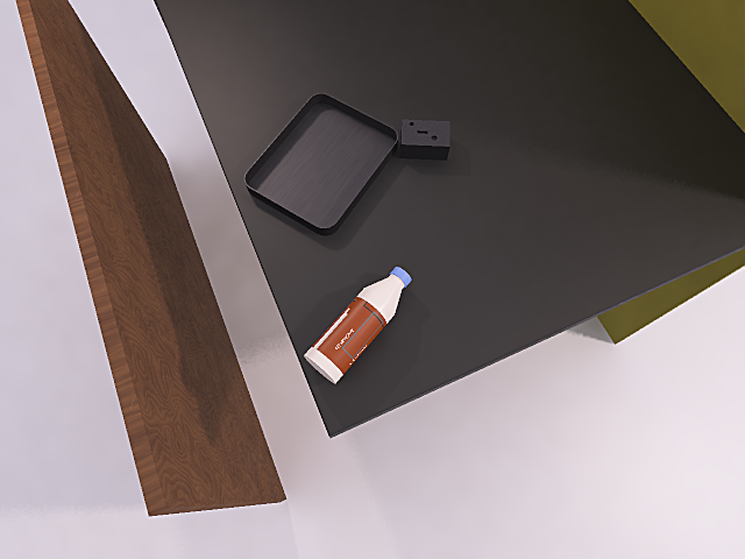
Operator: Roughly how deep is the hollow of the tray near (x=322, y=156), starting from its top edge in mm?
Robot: About 23 mm
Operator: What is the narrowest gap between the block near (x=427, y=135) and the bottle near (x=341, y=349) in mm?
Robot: About 212 mm
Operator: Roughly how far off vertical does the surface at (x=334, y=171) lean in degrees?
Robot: About 90 degrees
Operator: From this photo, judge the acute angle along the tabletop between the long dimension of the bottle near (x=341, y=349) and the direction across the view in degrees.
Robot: About 50 degrees
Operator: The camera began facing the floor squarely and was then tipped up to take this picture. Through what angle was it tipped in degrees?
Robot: About 22 degrees
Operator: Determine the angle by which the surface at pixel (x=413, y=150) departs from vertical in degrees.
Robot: About 1 degree
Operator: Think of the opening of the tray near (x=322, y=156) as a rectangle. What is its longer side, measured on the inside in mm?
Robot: About 215 mm
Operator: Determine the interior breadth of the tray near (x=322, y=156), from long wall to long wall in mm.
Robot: About 169 mm
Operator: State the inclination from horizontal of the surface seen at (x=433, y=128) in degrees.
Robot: About 1 degree
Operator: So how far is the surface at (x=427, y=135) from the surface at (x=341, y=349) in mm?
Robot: About 380 mm
